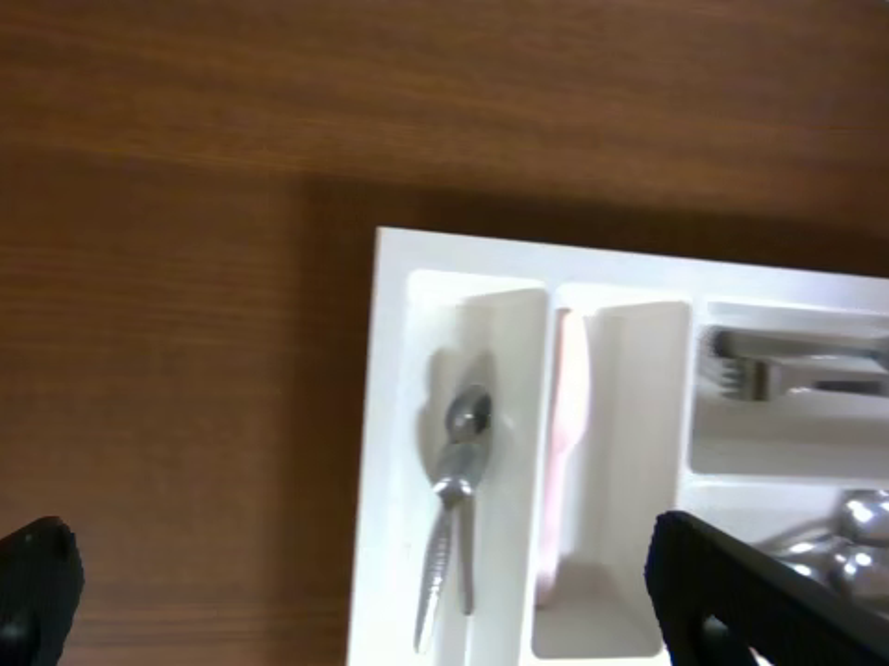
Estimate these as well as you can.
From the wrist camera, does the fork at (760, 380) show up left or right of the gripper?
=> right
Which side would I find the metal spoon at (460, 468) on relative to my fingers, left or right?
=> right
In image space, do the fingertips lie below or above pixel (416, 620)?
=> above
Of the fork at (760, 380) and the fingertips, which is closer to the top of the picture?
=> the fork at (760, 380)
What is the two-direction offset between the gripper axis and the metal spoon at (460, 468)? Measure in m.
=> right by 0.053; down by 0.152
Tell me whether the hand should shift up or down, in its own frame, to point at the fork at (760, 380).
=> down
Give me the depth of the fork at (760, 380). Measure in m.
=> 0.375
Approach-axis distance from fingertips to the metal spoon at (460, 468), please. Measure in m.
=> 0.210
